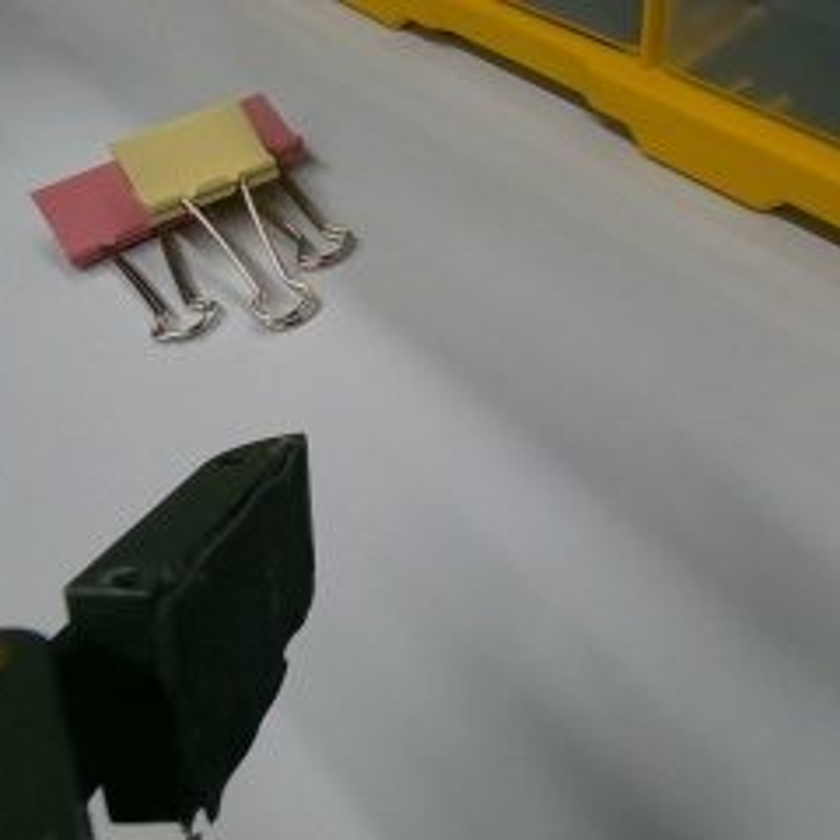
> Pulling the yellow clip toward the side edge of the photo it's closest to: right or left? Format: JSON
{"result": "left"}
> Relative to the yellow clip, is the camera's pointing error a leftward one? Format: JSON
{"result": "no"}
